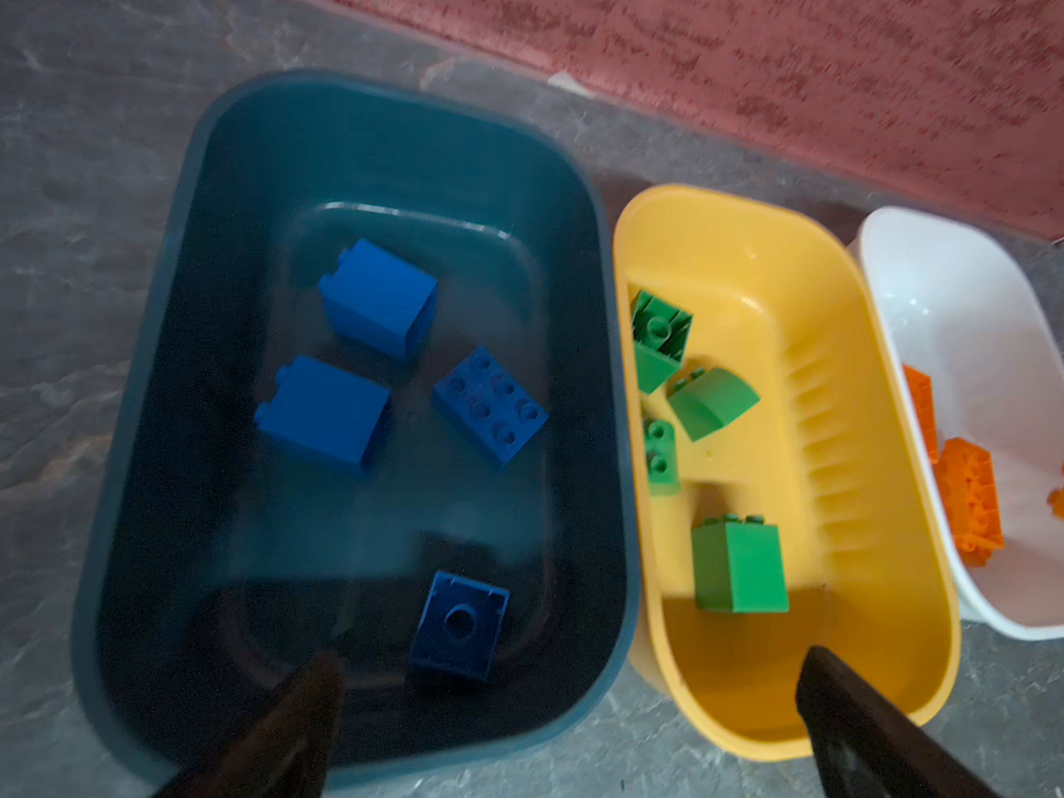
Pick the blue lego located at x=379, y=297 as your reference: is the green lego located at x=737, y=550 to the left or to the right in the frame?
Right
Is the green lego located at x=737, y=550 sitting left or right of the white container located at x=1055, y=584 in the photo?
Left
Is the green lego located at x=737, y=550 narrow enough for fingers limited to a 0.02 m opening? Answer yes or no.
No
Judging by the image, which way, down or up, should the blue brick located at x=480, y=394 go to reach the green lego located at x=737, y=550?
Down
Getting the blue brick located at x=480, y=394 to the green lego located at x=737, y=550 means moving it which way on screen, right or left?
Right
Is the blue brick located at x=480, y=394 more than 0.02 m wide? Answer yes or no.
Yes
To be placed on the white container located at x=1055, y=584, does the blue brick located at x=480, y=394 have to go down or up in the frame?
Down
